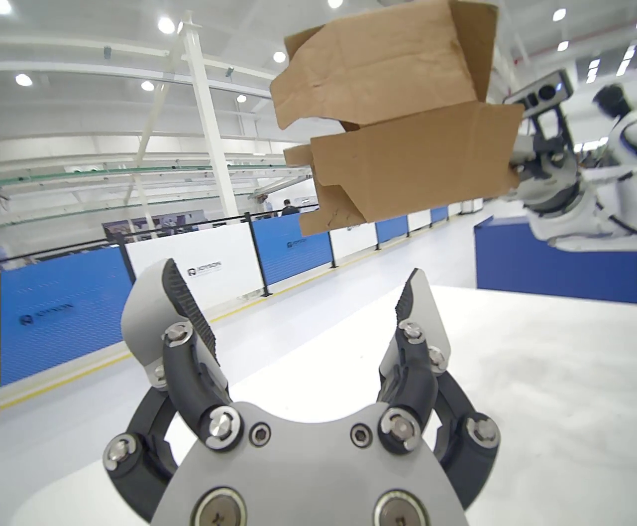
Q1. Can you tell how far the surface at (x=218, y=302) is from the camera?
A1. about 277.2 centimetres

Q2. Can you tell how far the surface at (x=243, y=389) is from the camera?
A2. about 44.7 centimetres

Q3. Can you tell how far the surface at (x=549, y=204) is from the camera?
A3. about 27.2 centimetres

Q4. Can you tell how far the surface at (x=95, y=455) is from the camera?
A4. about 109.1 centimetres

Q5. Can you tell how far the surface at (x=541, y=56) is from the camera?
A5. about 686.3 centimetres

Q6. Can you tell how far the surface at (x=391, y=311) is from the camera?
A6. about 65.2 centimetres

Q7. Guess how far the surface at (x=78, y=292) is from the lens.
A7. about 195.1 centimetres

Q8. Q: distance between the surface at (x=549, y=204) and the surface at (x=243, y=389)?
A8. about 54.8 centimetres

